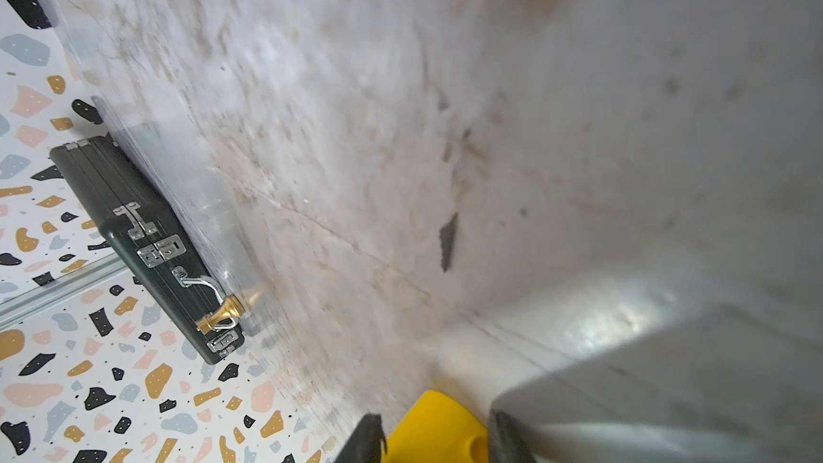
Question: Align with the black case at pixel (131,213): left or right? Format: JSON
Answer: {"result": "left"}

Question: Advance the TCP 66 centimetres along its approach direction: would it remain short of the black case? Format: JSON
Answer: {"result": false}

